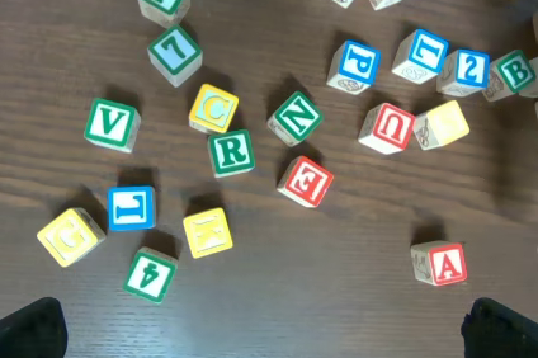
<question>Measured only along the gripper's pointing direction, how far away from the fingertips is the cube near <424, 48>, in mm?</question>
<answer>280mm more.</answer>
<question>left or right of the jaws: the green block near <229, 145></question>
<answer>Left, I think.</answer>
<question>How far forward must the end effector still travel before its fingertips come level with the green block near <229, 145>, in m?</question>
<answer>Roughly 0.215m ahead of the tips.</answer>
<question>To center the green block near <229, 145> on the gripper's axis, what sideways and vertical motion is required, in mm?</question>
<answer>Go 24mm left and 42mm down.</answer>
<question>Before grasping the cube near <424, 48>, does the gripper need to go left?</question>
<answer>No</answer>
